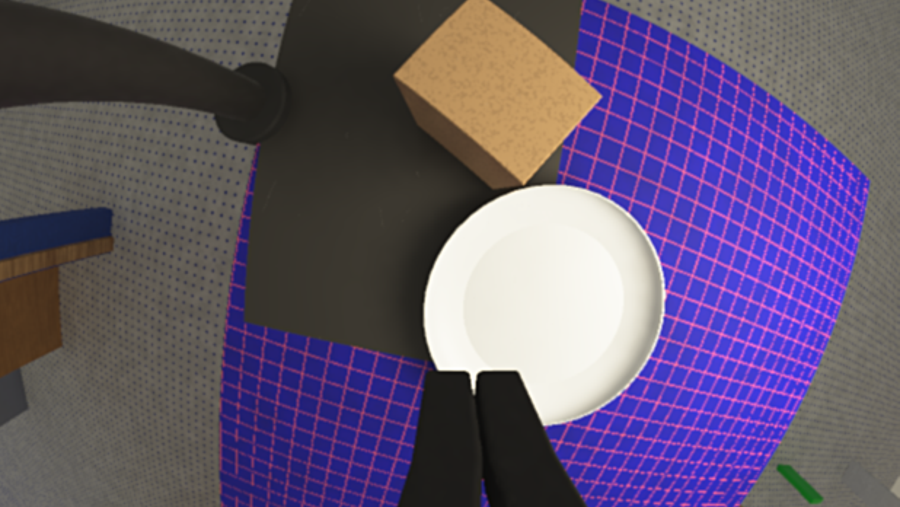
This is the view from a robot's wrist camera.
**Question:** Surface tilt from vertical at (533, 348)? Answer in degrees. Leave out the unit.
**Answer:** 90

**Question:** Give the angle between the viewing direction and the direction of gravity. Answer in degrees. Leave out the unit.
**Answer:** 8

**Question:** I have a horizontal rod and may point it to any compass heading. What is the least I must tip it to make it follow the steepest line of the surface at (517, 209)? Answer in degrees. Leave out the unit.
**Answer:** 27

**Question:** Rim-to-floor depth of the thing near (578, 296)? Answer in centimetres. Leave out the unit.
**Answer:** 2.7

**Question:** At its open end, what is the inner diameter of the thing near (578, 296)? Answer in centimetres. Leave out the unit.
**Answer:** 25.0

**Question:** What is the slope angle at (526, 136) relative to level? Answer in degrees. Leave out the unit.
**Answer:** 0

